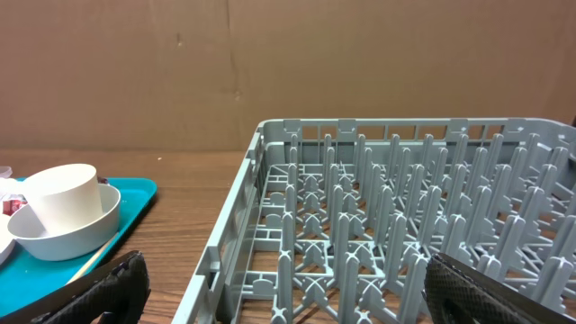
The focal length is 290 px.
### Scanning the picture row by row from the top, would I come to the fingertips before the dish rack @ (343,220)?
no

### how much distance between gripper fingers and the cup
34.7 cm

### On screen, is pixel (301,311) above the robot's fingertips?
no

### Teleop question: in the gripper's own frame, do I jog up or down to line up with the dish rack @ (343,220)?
down

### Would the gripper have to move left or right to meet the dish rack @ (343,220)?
right

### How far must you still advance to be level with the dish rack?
15.0 cm

